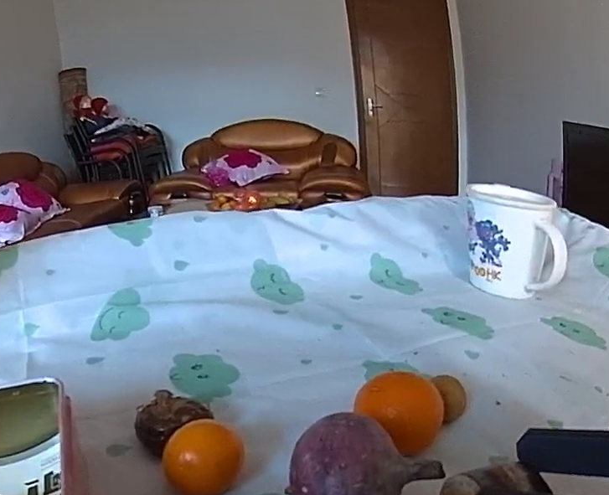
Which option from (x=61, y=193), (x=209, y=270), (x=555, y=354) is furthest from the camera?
(x=61, y=193)

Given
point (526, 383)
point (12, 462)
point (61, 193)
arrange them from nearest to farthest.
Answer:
point (12, 462) → point (526, 383) → point (61, 193)

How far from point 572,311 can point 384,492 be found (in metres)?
0.374

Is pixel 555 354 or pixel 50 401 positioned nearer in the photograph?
pixel 50 401

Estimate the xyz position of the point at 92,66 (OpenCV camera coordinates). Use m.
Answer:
(-1.783, -1.768, 4.277)

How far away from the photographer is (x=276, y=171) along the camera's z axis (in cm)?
364.7

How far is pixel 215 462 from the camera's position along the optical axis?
0.664ft

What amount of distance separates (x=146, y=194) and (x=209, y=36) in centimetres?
160.9

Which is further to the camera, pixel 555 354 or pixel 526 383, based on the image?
pixel 555 354

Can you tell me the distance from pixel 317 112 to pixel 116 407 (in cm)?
424.4

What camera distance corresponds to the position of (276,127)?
4.009 meters

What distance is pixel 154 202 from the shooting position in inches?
137.37

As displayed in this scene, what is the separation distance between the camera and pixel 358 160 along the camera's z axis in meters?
4.384

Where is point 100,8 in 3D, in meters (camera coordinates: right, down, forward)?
(-1.643, -2.318, 4.148)

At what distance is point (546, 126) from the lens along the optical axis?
292.6 cm

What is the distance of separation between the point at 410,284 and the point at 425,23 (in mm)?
4268

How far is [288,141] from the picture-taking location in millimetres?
3947

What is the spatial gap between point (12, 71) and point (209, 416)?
422.2 centimetres

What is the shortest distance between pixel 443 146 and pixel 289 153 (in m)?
1.424

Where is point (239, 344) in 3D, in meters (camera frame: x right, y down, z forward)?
(-0.046, 0.069, 0.360)

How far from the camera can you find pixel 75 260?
1.404 ft

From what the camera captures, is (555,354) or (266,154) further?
(266,154)

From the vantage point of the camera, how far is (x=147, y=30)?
4189 mm
